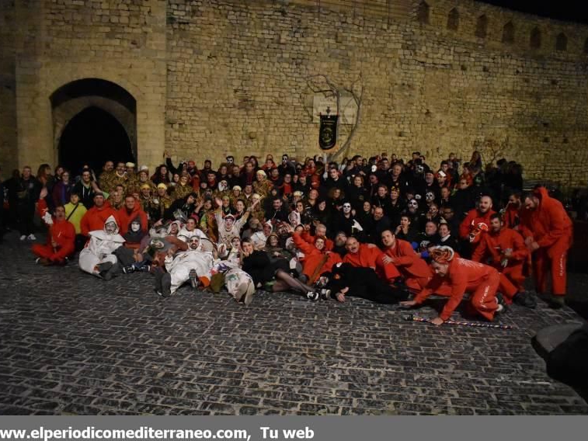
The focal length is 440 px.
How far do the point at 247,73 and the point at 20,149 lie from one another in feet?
23.0

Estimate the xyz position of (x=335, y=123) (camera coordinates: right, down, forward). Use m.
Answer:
(1.45, -3.39, 15.32)

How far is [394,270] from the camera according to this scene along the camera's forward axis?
674 cm

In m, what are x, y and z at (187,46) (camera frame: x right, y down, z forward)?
(-3.24, -5.28, 13.37)

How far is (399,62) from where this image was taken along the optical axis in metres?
15.8

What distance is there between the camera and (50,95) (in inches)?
485

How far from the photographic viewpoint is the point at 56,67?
482 inches

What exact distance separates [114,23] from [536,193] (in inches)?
457

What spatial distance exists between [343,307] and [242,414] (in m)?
2.85

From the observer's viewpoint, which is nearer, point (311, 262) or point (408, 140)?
point (311, 262)

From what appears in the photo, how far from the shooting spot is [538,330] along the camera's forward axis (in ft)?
17.8

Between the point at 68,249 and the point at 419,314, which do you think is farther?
the point at 68,249

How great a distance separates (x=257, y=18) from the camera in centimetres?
1393

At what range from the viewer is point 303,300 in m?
6.37

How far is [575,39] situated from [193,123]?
1657 centimetres

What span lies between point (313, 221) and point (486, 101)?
39.0 ft

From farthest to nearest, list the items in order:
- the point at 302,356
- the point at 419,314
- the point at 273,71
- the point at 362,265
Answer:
the point at 273,71 > the point at 362,265 > the point at 419,314 > the point at 302,356

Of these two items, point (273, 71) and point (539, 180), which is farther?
point (539, 180)

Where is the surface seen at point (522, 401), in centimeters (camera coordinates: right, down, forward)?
(195, 155, 379)

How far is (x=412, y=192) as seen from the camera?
968 centimetres

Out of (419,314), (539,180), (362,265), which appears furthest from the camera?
(539,180)

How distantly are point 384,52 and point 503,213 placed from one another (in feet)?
30.1

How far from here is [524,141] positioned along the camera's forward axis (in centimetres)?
1844
